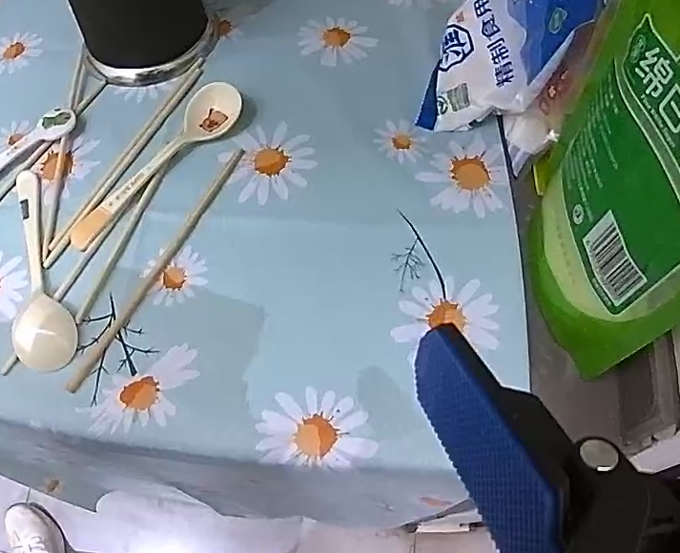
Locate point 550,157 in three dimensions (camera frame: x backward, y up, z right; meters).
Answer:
(-0.362, 0.070, 0.141)

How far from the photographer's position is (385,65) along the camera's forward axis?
42.9cm

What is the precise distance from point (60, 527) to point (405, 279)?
1065 mm

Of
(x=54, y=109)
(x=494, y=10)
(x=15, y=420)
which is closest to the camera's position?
(x=15, y=420)

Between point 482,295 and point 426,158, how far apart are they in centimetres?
10.3

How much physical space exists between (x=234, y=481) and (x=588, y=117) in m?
0.289

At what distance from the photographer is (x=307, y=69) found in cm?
42.8

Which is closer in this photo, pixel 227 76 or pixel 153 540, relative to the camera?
pixel 227 76

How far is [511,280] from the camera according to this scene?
1.147 feet

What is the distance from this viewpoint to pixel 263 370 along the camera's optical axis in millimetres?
324

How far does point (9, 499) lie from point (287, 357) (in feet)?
3.522

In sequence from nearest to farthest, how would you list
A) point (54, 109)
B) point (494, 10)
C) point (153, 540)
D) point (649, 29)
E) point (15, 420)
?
point (649, 29) < point (15, 420) < point (494, 10) < point (54, 109) < point (153, 540)

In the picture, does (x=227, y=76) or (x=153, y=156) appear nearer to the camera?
(x=153, y=156)

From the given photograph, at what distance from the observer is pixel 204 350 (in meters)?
0.327

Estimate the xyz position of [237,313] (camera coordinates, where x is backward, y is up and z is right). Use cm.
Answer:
(-33.8, -2.2, -5.9)

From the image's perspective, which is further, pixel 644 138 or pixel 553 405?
pixel 553 405

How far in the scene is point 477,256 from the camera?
0.357 metres

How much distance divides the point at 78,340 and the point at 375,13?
0.347 m

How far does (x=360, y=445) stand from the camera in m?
0.307

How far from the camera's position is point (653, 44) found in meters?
0.226

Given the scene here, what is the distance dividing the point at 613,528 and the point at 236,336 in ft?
0.920

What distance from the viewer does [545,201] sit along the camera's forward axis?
0.347 m

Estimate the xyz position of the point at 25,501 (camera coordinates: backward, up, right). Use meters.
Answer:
(-1.056, -0.510, -0.623)
